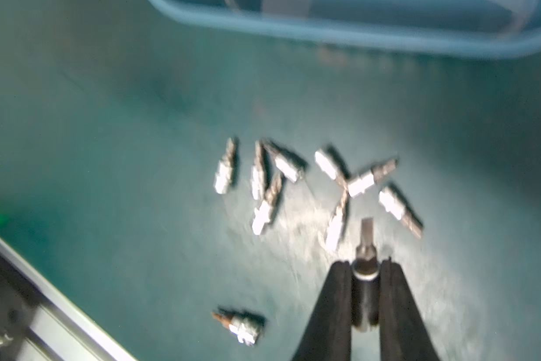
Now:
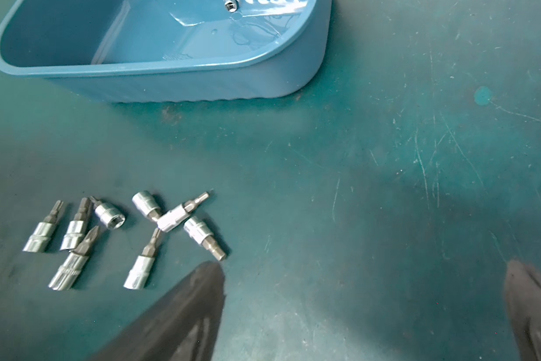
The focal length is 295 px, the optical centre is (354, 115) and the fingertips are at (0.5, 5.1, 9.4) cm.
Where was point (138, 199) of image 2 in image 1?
[319, 158]
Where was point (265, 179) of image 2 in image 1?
[457, 156]
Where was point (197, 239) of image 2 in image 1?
[395, 215]
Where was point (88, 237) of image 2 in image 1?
[273, 188]
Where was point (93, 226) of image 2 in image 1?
[274, 176]
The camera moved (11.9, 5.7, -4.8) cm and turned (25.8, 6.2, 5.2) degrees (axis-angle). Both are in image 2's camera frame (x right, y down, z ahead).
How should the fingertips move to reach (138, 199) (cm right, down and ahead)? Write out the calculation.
Match in image 1: (319, 158)
Lens distortion: small
Corrected for the turn = (319, 158) rotated by (-25.8, -6.2, -5.2) degrees = (287, 323)
Disparity in x = 287 - 138 = 149 px
Pixels from centre = 287 - 354 = -67 px
Depth = (focal length * move right - pixels from centre * move ahead) / disparity = (295 * 11.9 - (-67) * (-4.8)) / 149 = (3510.5 - 321.6) / 149 = 3188.9 / 149 = 21.4 cm
Right of the camera ~ -15.8 cm
Down from the camera ~ 5.7 cm
From the fingertips = (right, down, depth) - fingertips = (-15.8, 5.7, 21.4) - (0.5, 5.1, 9.4) = (-16.3, 0.6, 12.0) cm
Is that point where the fingertips would close? no
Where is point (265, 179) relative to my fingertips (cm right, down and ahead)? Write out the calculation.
Match in image 1: (457, 156)
Lens distortion: small
Corrected for the turn = (457, 156) rotated by (-25.8, -6.2, -5.2) degrees = (447, 297)
Disparity in x = 447 - 265 = 182 px
Pixels from centre = 447 - 354 = 93 px
Depth = (focal length * move right - pixels from centre * move ahead) / disparity = (295 * 11.9 - 93 * (-4.8)) / 182 = (3510.5 - (-446.4)) / 182 = 3956.9 / 182 = 21.7 cm
Right of the camera ~ -6.6 cm
Down from the camera ~ 4.5 cm
From the fingertips = (right, down, depth) - fingertips = (-6.6, 4.5, 21.7) - (0.5, 5.1, 9.4) = (-7.1, -0.6, 12.3) cm
Is that point where the fingertips would close? no
